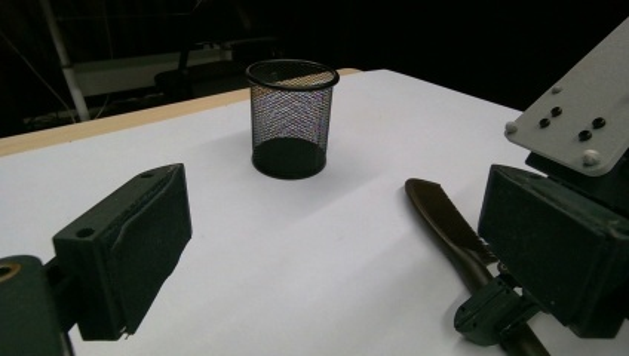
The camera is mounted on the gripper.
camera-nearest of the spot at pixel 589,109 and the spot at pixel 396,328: The spot at pixel 589,109
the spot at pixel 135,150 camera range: 359 mm
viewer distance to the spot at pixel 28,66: 1370 mm
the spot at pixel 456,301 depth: 225 mm
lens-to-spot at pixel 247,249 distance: 251 mm
